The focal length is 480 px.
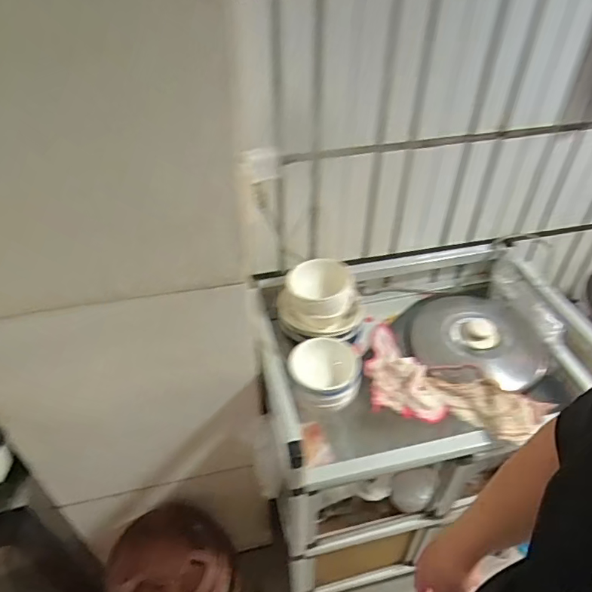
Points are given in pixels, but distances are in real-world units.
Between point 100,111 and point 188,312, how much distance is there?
0.659m

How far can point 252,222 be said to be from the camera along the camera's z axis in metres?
0.786

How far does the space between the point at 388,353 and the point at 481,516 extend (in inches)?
16.68

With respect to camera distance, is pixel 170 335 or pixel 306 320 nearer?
pixel 306 320

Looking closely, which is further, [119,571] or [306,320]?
[119,571]

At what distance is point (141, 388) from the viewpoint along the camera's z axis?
1.305m

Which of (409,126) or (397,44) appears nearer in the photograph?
(397,44)

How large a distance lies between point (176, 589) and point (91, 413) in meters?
0.512

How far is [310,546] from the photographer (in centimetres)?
91.5

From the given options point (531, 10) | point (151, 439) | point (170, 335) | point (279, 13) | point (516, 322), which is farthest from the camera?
point (151, 439)

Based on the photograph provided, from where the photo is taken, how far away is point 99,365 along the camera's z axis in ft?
4.059

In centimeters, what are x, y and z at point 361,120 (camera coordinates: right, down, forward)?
(15.0, -40.1, 110.7)

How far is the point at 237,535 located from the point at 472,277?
85.4 cm

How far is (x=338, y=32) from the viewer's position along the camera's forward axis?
30.78 inches

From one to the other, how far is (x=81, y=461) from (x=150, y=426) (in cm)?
21.8

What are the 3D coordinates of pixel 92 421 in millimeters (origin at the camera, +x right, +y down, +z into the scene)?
(-576, 357, 1339)

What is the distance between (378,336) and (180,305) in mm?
455

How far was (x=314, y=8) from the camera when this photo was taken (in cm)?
69.1

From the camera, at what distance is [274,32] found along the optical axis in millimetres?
741

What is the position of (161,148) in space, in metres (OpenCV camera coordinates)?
(-0.149, -0.163, 0.534)

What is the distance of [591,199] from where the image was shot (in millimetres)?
1081

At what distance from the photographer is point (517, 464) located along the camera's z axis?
497 millimetres

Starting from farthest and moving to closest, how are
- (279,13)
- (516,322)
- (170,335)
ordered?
(170,335), (516,322), (279,13)
